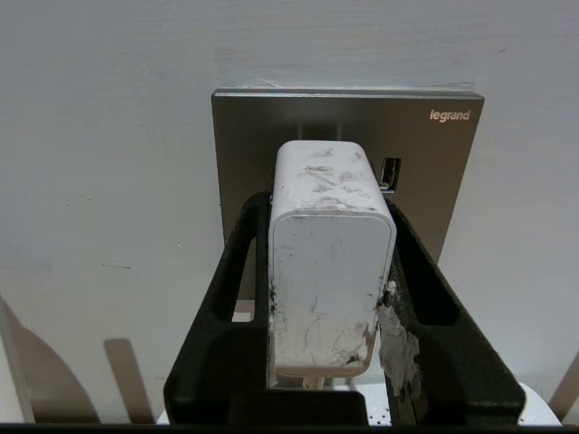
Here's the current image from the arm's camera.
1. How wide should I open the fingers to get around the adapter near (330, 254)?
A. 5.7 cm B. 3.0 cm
B.
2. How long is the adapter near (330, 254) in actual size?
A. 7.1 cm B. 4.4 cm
A.
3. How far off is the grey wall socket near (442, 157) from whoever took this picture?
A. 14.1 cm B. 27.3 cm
A.
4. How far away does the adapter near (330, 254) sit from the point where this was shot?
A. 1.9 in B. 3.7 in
B.
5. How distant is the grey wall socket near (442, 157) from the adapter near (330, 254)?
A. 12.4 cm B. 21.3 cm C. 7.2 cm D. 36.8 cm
C.
